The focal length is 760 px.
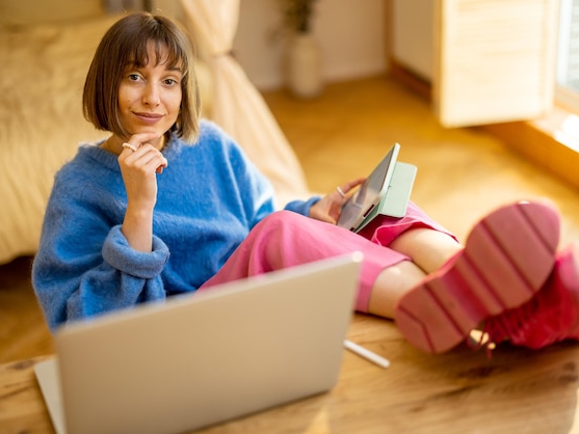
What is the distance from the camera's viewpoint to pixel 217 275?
1.29 m

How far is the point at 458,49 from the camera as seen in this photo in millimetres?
2716

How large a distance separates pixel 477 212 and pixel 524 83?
61cm

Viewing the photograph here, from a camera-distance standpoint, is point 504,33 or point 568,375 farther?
point 504,33

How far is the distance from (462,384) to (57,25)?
2.53 meters

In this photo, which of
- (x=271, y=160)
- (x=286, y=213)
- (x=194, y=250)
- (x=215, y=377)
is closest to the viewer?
(x=215, y=377)

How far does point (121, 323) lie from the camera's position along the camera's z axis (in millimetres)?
771

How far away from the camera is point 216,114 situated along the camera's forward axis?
8.20 feet

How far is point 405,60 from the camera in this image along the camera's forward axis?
12.2 ft

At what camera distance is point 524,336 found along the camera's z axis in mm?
1017

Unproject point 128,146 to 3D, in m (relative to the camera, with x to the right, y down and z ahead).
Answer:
(-0.26, -0.11, 1.21)

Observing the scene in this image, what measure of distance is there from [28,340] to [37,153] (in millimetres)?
511

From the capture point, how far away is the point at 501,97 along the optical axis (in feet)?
9.16

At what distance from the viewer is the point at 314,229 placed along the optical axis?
46.9 inches

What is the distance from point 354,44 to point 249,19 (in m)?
0.57

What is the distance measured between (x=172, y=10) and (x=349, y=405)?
233cm

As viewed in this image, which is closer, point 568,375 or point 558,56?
point 568,375

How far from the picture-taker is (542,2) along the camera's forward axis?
2.68 meters

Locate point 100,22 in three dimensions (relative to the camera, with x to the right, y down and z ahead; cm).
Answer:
(-74, -76, 297)

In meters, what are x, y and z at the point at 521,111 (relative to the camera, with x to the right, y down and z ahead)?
(0.85, -0.39, 2.81)

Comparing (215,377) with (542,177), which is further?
(542,177)

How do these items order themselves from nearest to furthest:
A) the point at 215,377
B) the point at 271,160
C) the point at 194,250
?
the point at 215,377, the point at 194,250, the point at 271,160

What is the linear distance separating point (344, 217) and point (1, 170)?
110 centimetres
